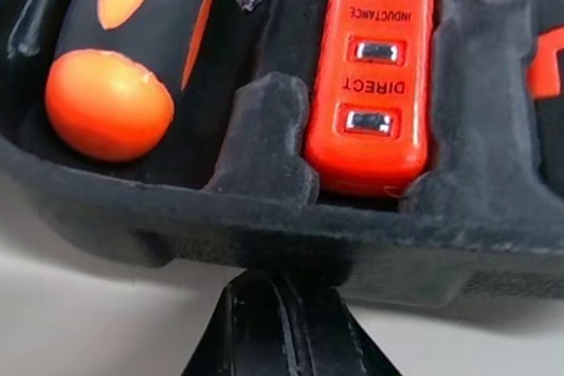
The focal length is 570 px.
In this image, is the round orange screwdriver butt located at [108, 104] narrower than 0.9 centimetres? No.
